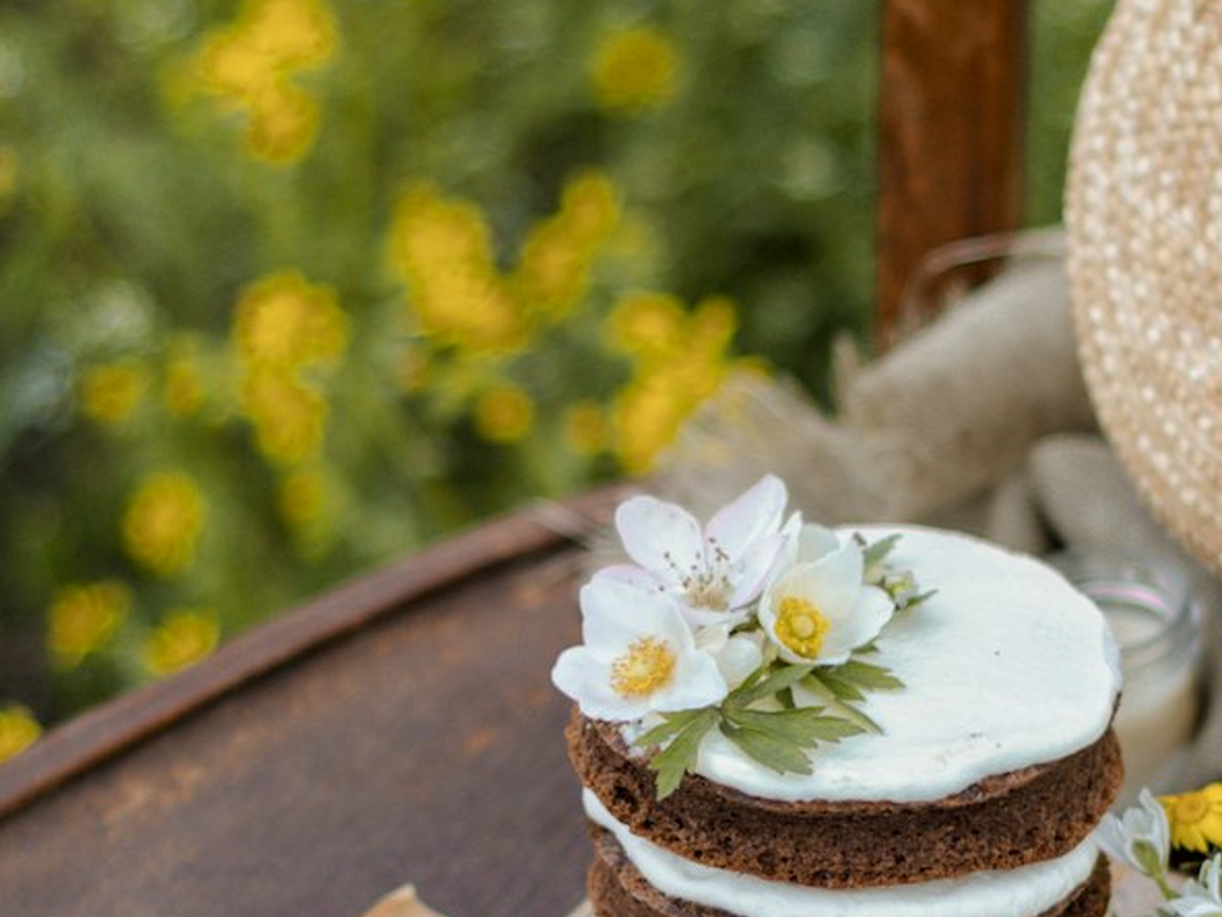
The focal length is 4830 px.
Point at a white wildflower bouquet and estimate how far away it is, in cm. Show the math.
Location: (735, 633)
Edge pixels: (556, 666), (921, 599)
Size in pixels = √((921 − 556)² + (666 − 599)²) = 371 px
Physical size ≈ 7.2 cm
Depth = focal length × physical size ÷ size in pixels = 4830 × 7.2 ÷ 371 = 93.7 cm
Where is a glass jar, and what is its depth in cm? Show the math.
Location: (1144, 653)
Edge pixels: (1128, 560), (1169, 763)
Size in pixels = √((1169 − 1128)² + (763 − 560)²) = 207 px
Physical size ≈ 4.8 cm
Depth = focal length × physical size ÷ size in pixels = 4830 × 4.8 ÷ 207 = 112.0 cm
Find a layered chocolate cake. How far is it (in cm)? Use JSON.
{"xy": [845, 837], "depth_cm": 93.6}
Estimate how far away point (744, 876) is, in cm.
94.8
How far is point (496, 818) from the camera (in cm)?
117.1
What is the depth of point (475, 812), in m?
1.17
